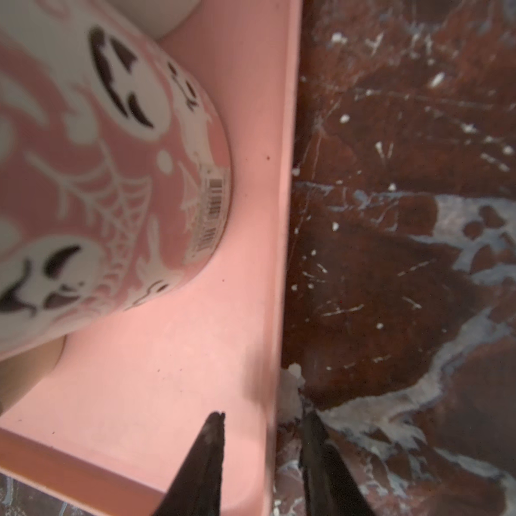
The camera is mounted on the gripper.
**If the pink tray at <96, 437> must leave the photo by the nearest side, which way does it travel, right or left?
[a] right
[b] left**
b

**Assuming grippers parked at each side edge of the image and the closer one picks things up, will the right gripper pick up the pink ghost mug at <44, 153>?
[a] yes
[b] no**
b

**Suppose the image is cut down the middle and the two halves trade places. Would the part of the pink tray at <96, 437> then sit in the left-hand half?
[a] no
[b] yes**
a

